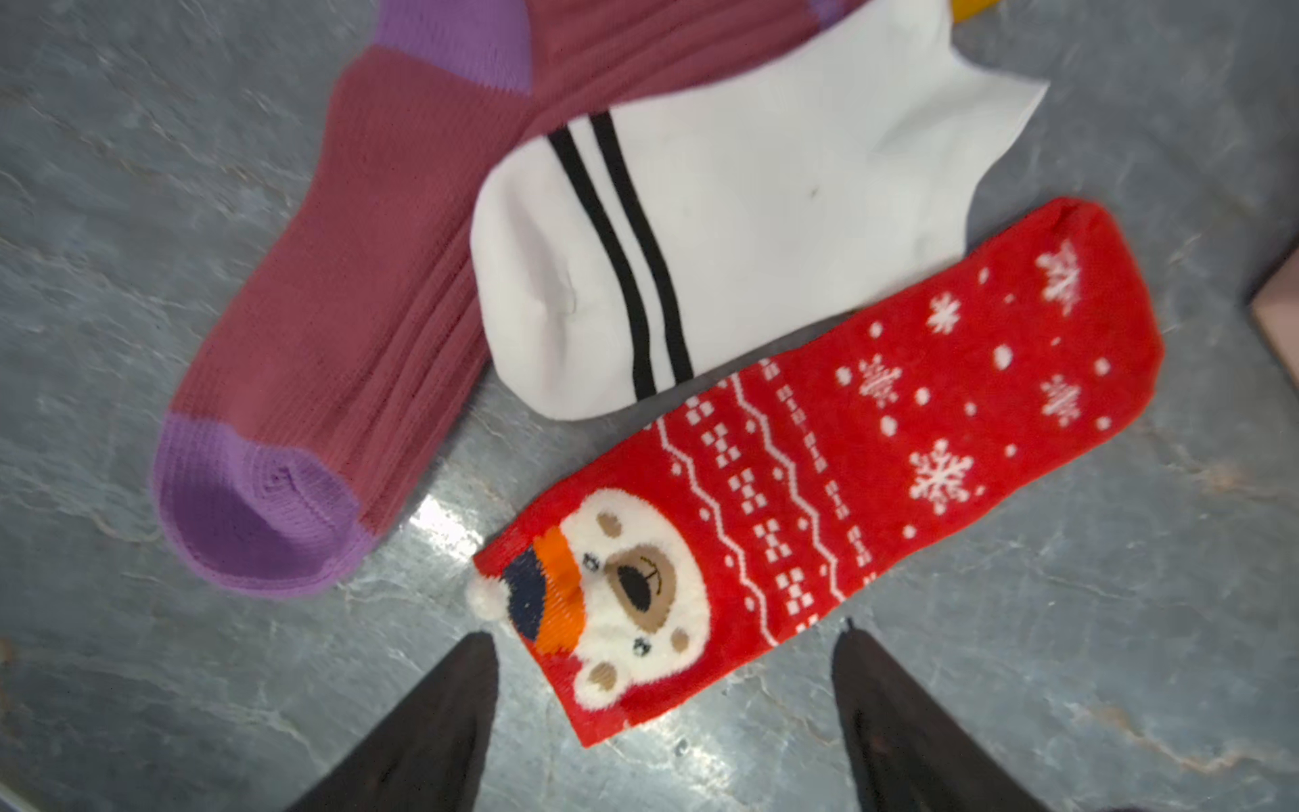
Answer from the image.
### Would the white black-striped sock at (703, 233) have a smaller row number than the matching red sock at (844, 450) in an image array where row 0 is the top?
Yes

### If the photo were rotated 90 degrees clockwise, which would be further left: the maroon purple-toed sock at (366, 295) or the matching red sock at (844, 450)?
The matching red sock

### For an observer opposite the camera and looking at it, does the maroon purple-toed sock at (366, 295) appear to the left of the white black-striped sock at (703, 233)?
No

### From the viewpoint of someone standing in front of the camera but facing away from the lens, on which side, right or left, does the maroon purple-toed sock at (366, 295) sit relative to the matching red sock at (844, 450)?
Left

